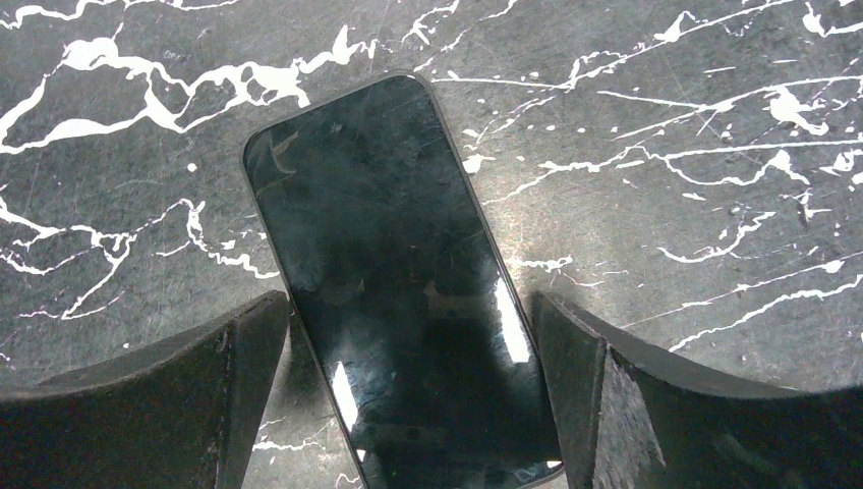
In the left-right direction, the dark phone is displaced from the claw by 0.1 inches to the left.
